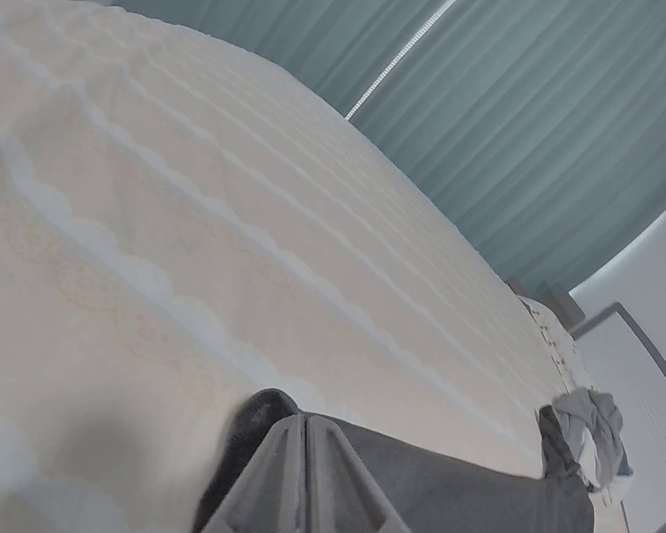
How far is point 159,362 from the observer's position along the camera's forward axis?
0.286ft

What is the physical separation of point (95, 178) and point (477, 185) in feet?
5.086

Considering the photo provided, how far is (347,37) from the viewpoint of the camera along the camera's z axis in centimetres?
110.9

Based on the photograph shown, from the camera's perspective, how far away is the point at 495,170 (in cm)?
130.4

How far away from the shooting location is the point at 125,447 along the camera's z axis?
6.2 cm

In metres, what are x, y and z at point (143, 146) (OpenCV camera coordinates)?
(-0.118, -0.077, 0.150)

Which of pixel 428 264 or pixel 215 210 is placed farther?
pixel 428 264

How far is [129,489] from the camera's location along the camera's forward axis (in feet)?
0.183

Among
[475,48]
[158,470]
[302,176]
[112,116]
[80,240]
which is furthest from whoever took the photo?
[475,48]

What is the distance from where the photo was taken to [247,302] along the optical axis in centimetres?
13.4

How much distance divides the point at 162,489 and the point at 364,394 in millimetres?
111

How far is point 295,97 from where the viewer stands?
0.625m

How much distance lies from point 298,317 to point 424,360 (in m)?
0.126

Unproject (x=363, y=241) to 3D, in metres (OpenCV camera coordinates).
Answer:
(0.030, -0.024, 0.285)

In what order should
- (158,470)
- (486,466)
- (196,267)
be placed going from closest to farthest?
(158,470) → (196,267) → (486,466)

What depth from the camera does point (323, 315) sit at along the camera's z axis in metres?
0.169

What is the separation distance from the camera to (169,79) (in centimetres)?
23.8

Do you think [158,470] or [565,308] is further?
[565,308]

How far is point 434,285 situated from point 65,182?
0.379m

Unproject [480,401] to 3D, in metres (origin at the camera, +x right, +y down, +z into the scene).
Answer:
(0.149, 0.131, 0.255)

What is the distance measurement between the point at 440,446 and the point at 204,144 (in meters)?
0.278

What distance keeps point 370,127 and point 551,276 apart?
1.400 m
